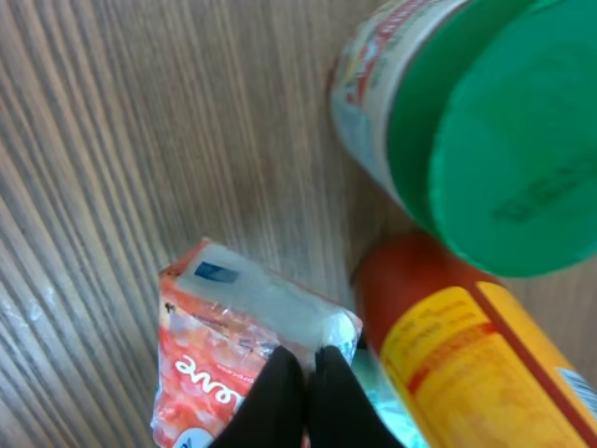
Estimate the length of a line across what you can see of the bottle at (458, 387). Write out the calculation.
Real span ≈ 5.2 cm
Endpoints: (417, 423), (534, 323)
Apparent span = √((534 - 417)² + (423 - 323)²) = 154 px
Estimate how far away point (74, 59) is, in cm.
13.4
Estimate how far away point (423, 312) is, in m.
0.143
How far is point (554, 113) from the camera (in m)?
0.084
